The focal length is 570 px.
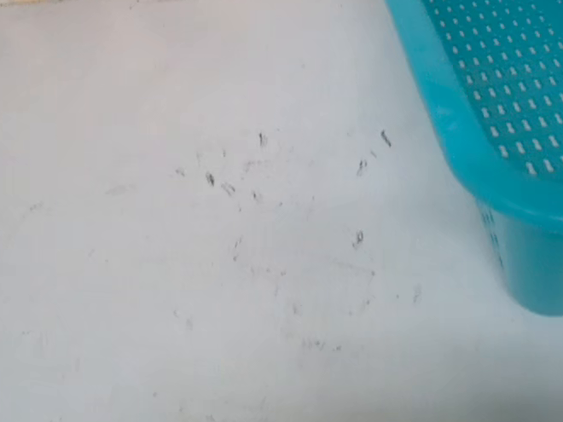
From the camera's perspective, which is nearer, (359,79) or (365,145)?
(365,145)

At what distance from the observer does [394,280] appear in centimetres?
25.2

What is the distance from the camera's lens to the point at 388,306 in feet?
0.80

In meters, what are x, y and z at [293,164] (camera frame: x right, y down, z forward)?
(0.009, -0.024, 0.312)

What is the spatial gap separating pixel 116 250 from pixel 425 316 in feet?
0.50

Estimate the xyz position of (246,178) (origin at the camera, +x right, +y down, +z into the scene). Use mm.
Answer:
(-16, -17, 311)

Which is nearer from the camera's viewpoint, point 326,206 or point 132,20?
point 326,206

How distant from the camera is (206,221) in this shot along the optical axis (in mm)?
297

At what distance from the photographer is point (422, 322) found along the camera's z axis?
0.774 ft

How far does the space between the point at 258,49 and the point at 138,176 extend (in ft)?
0.41

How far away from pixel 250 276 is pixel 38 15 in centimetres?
32.4

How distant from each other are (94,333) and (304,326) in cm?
9.4

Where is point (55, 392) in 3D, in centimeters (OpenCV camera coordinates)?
(-9.0, 6.9, 25.0)

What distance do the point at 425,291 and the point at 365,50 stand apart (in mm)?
181

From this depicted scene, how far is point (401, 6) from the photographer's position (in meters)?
0.21

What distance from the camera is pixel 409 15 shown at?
203 mm

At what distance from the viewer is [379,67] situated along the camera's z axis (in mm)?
355

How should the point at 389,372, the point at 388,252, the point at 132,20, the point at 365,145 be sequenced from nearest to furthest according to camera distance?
the point at 389,372, the point at 388,252, the point at 365,145, the point at 132,20

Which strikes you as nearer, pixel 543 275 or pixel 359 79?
pixel 543 275

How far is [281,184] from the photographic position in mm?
303

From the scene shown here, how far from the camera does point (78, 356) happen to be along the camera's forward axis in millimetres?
259

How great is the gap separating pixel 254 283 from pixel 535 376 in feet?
0.41

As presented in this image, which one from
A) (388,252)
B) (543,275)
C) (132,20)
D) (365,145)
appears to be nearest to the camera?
(543,275)
